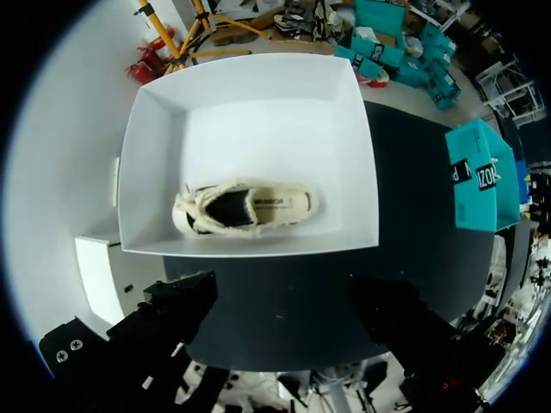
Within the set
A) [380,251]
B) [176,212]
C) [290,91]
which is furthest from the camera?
[380,251]

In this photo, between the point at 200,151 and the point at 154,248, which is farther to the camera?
the point at 200,151

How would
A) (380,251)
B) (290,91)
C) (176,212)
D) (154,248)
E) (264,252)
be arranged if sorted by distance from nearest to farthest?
(264,252)
(154,248)
(176,212)
(290,91)
(380,251)

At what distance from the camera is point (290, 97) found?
1.099 feet

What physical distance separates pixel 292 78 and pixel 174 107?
0.262 meters

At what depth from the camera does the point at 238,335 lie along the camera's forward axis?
0.344m

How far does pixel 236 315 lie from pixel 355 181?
355 millimetres

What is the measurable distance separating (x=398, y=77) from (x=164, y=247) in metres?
1.938

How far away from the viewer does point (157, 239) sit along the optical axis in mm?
306

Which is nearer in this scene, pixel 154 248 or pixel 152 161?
pixel 154 248

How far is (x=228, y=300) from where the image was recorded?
13.47 inches

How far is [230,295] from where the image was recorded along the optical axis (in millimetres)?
342

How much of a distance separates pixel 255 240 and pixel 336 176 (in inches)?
7.68

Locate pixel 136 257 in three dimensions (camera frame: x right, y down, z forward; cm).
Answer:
(-95.7, 30.8, 90.1)

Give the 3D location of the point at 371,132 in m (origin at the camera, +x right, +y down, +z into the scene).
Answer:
(0.203, -0.175, 0.343)

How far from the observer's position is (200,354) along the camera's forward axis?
0.344 metres

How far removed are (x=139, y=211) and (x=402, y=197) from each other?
1.759 feet

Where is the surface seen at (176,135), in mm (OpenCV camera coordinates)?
(-235, -171, 336)

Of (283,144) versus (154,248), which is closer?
(154,248)

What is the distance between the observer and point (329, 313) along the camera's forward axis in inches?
13.57

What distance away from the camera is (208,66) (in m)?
0.213

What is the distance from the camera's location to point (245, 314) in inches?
13.50

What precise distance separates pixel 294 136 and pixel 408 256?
378mm
